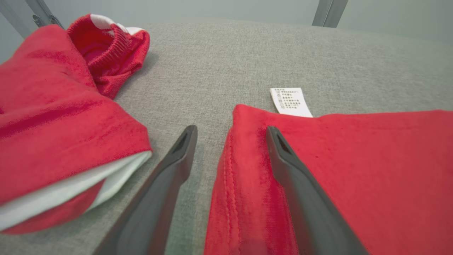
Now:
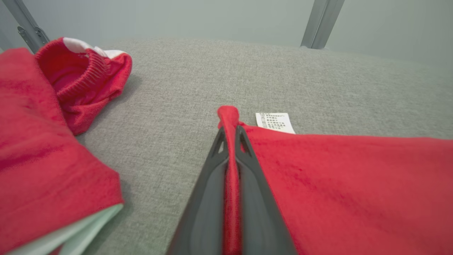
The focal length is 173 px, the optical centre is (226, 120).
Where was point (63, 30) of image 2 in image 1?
[76, 18]
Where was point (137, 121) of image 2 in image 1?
[157, 91]
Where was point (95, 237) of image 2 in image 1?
[129, 180]
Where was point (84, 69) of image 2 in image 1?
[108, 44]
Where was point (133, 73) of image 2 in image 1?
[150, 50]
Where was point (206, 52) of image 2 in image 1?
[217, 30]
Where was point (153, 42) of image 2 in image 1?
[166, 23]
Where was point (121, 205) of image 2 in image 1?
[150, 153]
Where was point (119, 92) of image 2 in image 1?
[139, 66]
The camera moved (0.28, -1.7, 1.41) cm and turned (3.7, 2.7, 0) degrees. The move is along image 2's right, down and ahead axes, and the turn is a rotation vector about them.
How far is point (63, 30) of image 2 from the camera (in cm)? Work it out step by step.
Match in image 1: (76, 18)
Lens distortion: too large to triangulate
Estimated depth ≈ 62.2 cm
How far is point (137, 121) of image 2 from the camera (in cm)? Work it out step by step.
Match in image 1: (157, 91)
Lens distortion: small
With the camera's turn undone = (157, 91) rotated by (-3.7, -2.7, 0) degrees = (148, 102)
Disparity in y = 102 − 121 = -19 px
Pixels from centre = 102 − 120 = -18 px
Depth = (focal length × move down − pixels from centre × move ahead) / disparity = (173 × (-1.7) − (-18) × 1.41) / (-19) = (-294.1 − (-25.38)) / (-19) = -268.72 / (-19) = 14.1 cm
